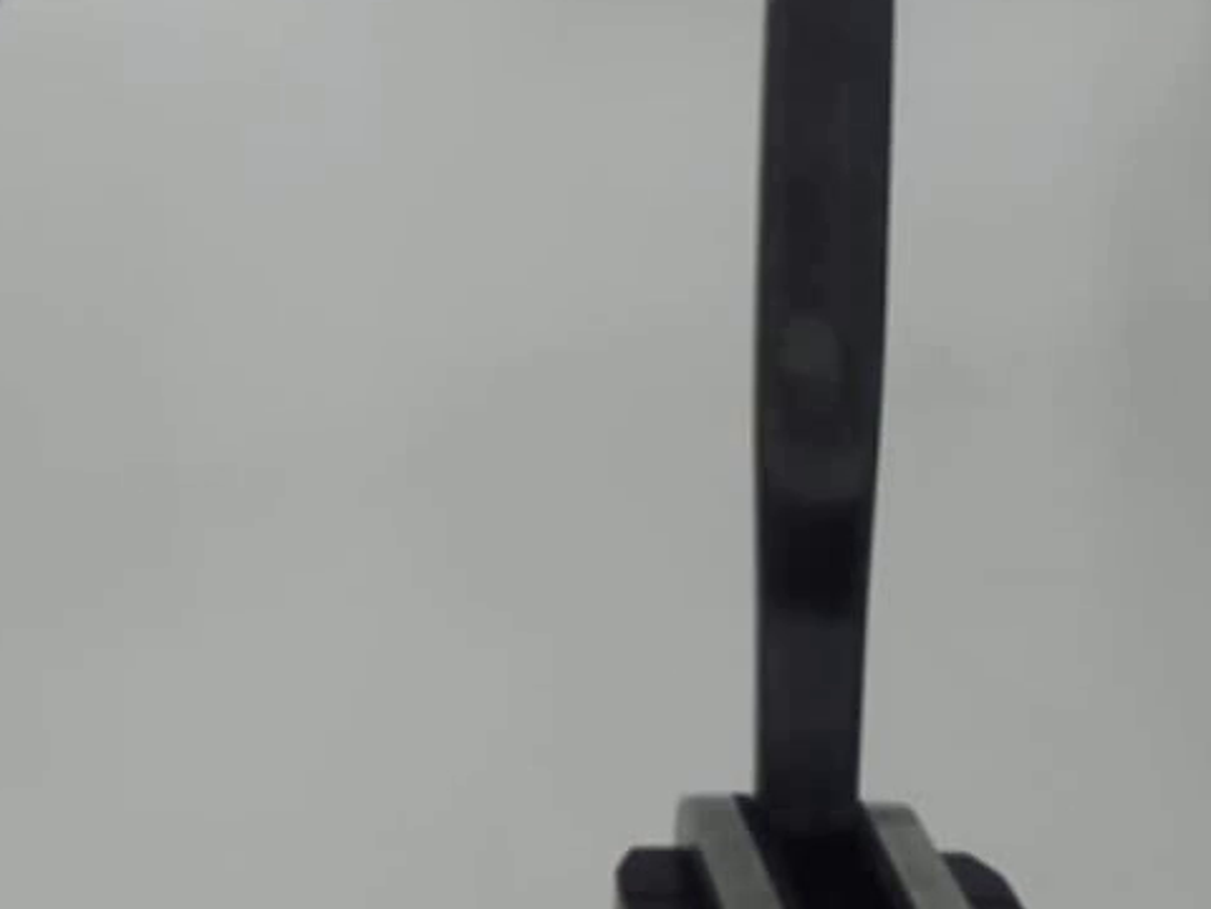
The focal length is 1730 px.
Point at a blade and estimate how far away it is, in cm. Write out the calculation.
Pixel: (828, 427)
Opposite edges: (757, 314), (883, 318)
Size in pixels = √((883 - 757)² + (318 - 314)²) = 126 px
True size ≈ 1.1 cm
Distance from the camera = focal length × true size / size in pixels = 1730 × 1.1 / 126 = 15.1 cm
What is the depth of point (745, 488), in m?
0.313
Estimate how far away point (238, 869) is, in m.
0.346
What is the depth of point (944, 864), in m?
0.156
